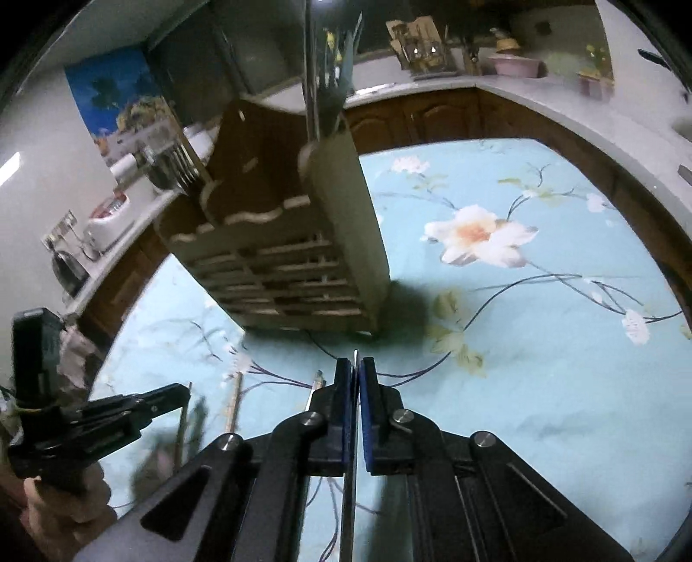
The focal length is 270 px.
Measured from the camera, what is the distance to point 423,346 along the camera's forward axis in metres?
0.178

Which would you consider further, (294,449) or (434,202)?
(434,202)

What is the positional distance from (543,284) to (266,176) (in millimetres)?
227

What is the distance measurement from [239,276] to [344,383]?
0.123m

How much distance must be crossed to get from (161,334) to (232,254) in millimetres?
241

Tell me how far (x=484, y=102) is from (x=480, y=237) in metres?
1.043

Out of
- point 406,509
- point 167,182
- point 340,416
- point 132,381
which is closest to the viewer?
point 340,416

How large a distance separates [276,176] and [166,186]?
3.90 inches

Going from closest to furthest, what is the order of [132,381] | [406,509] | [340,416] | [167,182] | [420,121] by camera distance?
[340,416] < [406,509] < [167,182] < [132,381] < [420,121]

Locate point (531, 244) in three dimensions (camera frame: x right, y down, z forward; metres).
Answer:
(0.165, -0.048, 0.202)

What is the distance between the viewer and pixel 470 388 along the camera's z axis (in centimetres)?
14.7

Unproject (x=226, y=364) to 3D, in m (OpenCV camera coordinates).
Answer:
(-0.116, 0.063, 0.223)

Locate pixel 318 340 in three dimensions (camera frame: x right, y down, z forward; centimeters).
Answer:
(-2.6, 3.5, 21.2)

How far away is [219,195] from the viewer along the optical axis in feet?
0.459

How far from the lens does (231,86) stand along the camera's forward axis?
56.81 inches

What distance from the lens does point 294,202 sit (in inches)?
4.80

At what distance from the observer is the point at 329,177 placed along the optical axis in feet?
0.402

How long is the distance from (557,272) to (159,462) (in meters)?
0.399

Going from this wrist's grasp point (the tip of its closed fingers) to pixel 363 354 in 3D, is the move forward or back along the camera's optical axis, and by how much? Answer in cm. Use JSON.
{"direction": "forward", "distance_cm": 6.1}

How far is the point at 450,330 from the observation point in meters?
0.178

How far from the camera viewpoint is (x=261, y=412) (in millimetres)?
182

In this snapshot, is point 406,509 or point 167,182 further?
point 167,182

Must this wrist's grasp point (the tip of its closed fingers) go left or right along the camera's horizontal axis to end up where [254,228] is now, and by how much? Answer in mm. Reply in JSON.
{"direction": "left", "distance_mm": 55}

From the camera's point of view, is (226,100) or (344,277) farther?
(226,100)

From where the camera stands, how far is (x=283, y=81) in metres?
1.315

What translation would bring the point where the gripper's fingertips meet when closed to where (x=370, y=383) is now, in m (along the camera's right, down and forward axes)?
(0.006, -0.003, -0.030)

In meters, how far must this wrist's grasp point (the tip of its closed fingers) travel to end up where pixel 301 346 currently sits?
0.094
